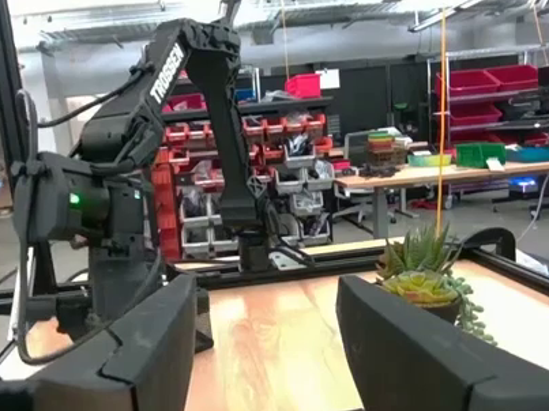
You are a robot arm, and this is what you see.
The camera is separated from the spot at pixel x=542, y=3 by 5236 millimetres.
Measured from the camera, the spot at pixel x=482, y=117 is 4721 millimetres away.
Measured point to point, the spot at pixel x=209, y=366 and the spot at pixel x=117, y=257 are 168 millimetres apart.
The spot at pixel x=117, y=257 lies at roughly 414 millimetres from the camera.
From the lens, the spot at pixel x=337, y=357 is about 494 millimetres away.
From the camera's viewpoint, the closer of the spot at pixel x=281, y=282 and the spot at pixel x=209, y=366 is the spot at pixel x=209, y=366.
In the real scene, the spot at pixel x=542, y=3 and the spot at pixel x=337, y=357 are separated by 6023 millimetres, point to point.
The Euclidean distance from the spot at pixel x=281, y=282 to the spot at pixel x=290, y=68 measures 4555 millimetres.
